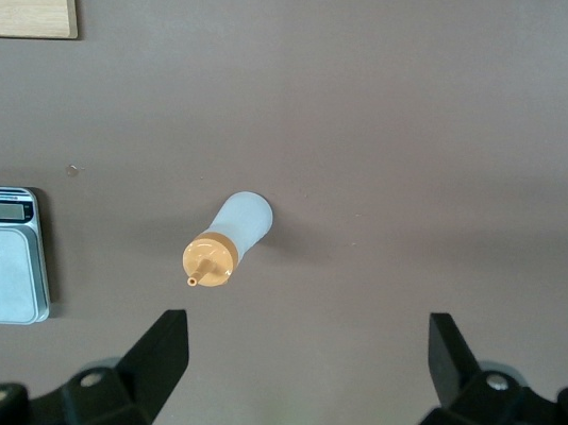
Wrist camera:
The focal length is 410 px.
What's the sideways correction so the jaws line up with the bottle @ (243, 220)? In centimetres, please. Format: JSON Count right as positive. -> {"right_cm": -9.8}
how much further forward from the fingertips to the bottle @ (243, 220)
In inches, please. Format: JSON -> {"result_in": 12.6}
